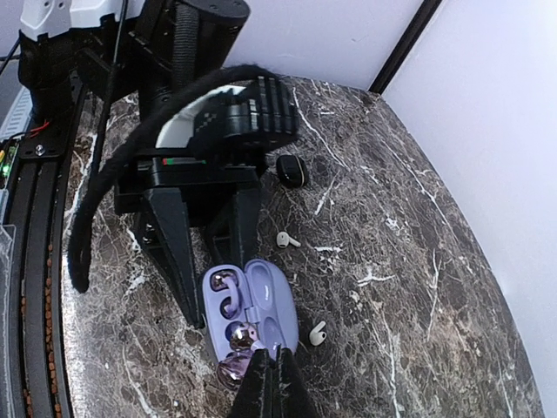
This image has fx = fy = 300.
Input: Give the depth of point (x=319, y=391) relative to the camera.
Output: 0.269 metres
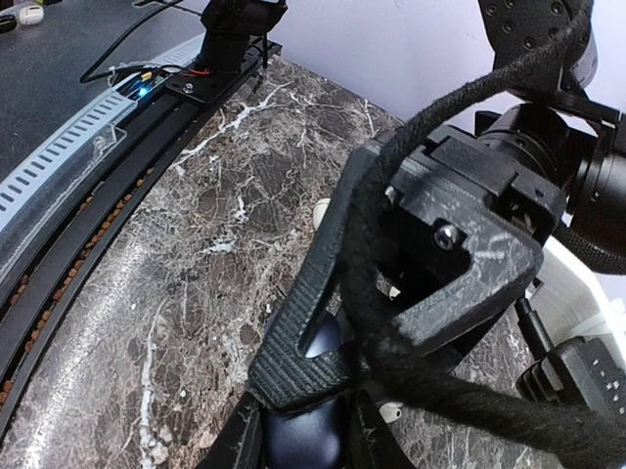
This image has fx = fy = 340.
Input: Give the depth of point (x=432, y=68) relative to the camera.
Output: 0.551 metres
